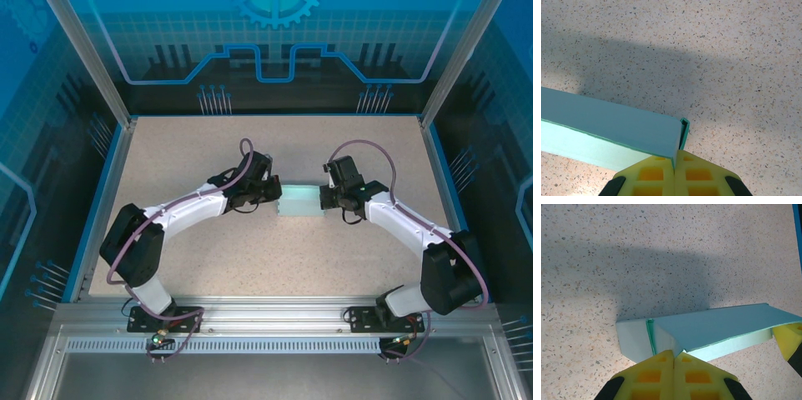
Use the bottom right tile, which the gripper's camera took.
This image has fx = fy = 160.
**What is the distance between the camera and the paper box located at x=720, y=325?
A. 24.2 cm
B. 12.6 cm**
B

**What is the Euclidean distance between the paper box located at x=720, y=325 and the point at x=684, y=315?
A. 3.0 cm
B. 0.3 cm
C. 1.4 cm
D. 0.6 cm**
A

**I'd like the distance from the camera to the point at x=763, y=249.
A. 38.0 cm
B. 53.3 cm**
A

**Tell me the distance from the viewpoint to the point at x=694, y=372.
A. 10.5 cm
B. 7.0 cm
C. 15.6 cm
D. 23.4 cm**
B

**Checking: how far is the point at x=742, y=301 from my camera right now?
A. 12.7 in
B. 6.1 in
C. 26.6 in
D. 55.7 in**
A

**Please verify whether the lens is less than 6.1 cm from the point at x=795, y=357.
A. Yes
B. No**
B

